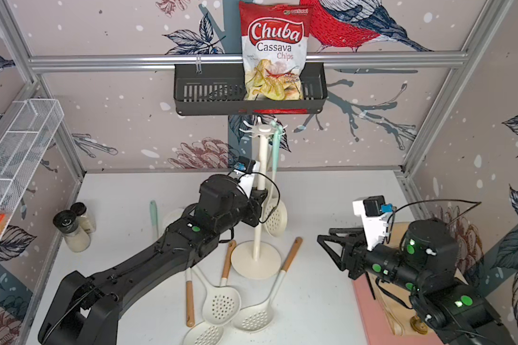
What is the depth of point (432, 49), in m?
0.960
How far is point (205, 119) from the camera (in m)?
1.144
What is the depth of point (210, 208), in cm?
63.4
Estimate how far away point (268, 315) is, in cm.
87.8
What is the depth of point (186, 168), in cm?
127.9
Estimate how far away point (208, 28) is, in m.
0.917
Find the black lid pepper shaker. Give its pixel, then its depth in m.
(65, 221), 0.957 m
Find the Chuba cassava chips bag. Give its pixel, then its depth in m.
(275, 37), 0.830 m
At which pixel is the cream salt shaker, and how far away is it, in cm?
(87, 225), 102.7 cm
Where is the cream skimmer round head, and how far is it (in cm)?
(206, 336), 84.8 cm
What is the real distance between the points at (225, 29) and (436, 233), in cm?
72.1
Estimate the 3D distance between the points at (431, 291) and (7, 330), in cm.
95.7
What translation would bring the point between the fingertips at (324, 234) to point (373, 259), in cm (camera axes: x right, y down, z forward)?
6.0, 3.2, -9.5
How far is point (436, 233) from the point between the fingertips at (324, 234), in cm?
21.4
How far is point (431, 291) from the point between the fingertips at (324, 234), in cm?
21.5
